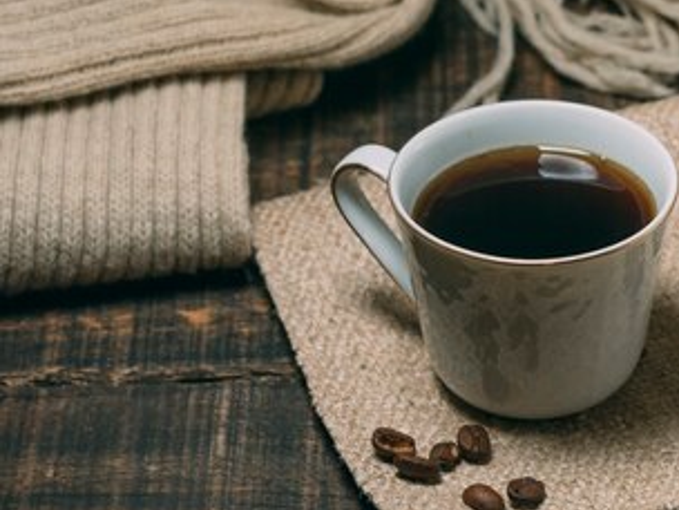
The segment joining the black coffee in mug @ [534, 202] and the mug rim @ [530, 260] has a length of 41 millimetres.
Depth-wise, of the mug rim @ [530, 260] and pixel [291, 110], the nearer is the mug rim @ [530, 260].
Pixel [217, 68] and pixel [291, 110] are 49 millimetres apart.
